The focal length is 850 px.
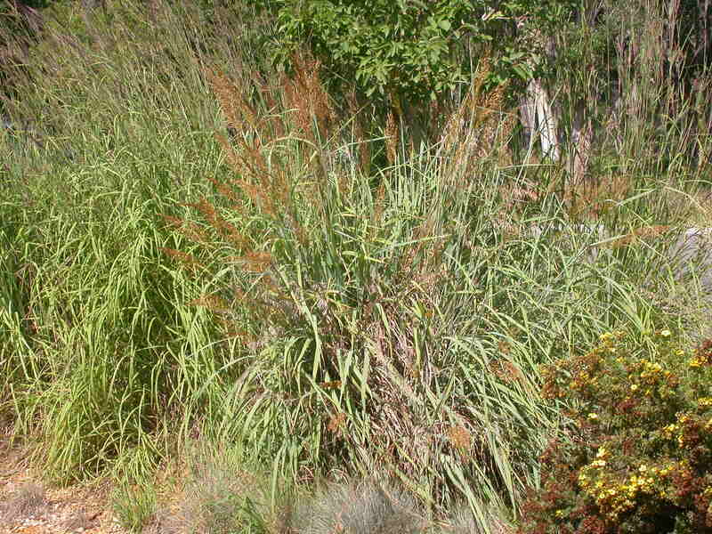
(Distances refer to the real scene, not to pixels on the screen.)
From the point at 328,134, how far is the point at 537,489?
6.95 ft

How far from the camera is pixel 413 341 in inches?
163

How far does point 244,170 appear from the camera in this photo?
4.08m

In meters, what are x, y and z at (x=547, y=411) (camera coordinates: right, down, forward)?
(0.91, 0.69, 4.04)

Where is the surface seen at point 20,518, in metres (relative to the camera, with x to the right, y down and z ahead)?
(-1.78, 1.33, 4.51)

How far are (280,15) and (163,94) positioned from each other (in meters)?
0.91

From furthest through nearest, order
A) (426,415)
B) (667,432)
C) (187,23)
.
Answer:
(187,23), (426,415), (667,432)

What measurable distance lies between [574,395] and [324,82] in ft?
10.5

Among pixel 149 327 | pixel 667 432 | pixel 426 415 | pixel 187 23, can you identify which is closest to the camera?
pixel 667 432

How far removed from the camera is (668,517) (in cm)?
339

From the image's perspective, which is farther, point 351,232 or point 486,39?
point 486,39

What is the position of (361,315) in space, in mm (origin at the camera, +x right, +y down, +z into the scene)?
(28, 235, 4121)

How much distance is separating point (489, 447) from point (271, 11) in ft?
11.8

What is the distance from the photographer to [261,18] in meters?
5.70

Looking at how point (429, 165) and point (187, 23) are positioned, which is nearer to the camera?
point (429, 165)

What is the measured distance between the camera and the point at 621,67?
4.91m

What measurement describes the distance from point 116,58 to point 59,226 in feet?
3.86

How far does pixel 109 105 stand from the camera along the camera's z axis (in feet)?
17.3

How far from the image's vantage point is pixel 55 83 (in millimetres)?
5574

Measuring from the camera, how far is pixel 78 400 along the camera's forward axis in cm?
471

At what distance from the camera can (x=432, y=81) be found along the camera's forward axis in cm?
536

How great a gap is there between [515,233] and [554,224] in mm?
325
